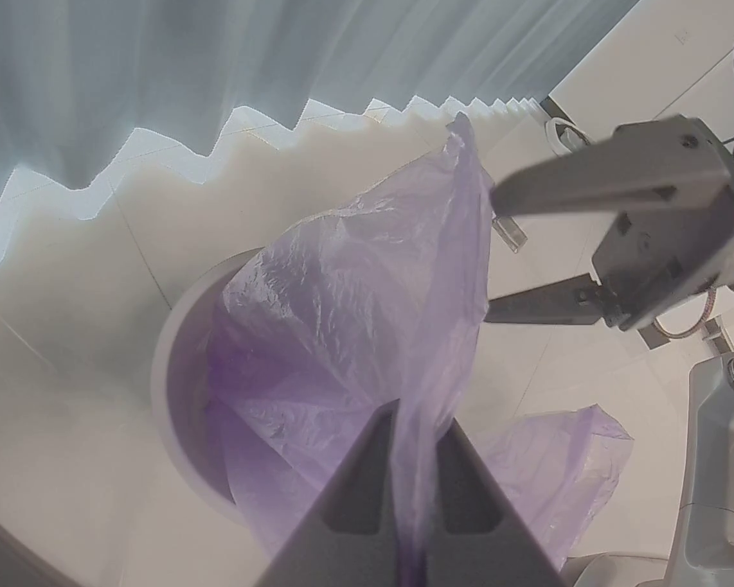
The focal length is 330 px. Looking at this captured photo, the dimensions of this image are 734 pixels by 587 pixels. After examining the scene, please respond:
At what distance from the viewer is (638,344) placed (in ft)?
3.218

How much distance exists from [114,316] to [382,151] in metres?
0.638

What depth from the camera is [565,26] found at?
2.585ft

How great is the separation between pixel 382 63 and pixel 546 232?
727 mm

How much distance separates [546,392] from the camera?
0.683 meters

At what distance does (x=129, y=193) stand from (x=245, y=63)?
280 mm

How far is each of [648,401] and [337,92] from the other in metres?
1.317

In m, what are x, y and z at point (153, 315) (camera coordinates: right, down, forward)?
(-0.285, 0.037, 0.413)

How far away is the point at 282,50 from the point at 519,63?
3.045 ft

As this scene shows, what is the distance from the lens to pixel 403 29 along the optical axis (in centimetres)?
50.7

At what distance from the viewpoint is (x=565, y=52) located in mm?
1028

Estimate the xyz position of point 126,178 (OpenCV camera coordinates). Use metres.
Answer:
(-0.388, -0.164, 0.449)

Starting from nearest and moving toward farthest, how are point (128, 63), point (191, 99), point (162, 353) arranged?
point (162, 353) → point (128, 63) → point (191, 99)

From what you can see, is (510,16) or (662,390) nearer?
(510,16)

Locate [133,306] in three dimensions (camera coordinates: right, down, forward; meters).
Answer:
(-0.312, 0.028, 0.404)

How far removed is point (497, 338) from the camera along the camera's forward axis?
0.681 metres

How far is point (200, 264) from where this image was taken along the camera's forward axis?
468 millimetres

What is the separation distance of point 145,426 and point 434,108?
3.567ft

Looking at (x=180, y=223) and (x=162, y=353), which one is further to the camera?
(x=180, y=223)

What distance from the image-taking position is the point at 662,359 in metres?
1.038

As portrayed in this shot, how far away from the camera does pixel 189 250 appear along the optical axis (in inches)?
18.31

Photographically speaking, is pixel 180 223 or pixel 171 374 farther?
pixel 180 223

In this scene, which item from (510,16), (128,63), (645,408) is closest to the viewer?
(128,63)
